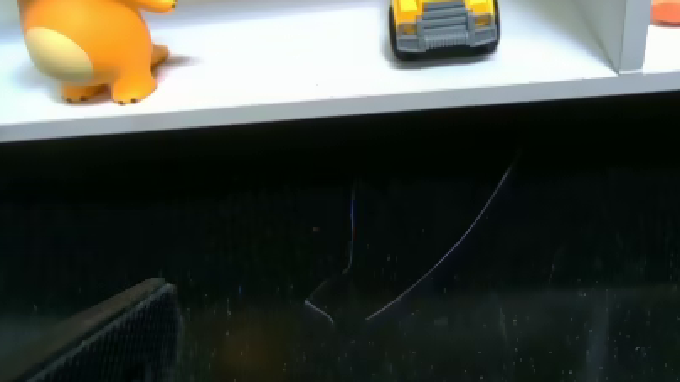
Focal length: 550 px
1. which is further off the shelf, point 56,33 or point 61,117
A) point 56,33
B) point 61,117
A
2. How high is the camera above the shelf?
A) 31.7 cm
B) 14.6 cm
B
